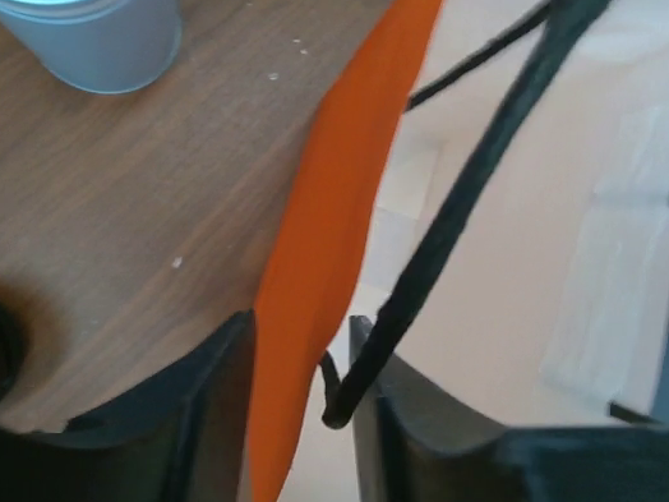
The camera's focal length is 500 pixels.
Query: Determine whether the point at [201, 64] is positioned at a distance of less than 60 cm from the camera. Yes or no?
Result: Yes.
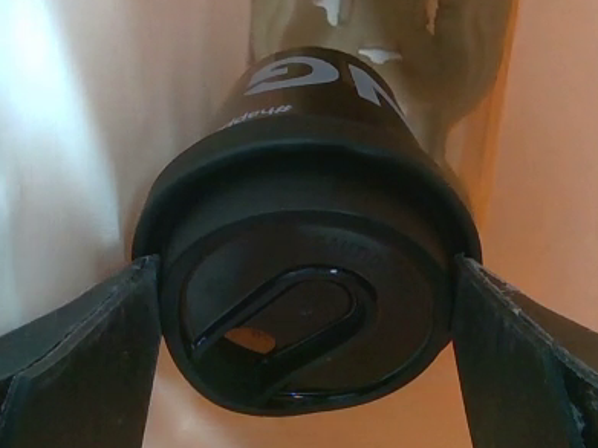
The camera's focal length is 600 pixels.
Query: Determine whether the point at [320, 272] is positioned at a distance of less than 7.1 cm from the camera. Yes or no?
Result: No.
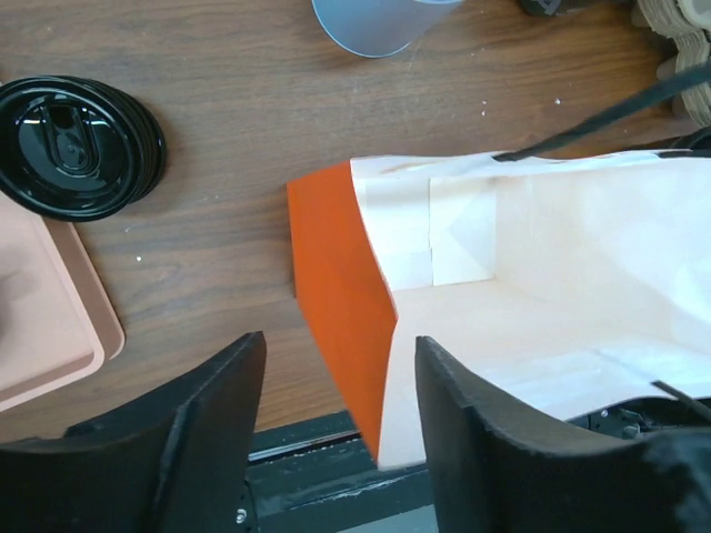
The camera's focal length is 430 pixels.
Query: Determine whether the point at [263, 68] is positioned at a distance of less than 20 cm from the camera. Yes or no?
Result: No.
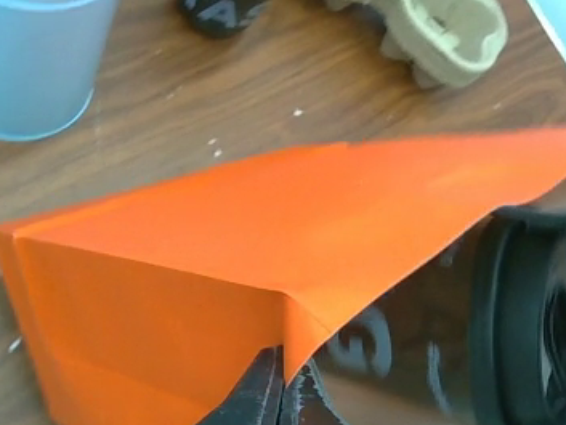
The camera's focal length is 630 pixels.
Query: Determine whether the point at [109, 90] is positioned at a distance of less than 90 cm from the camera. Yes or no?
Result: Yes.
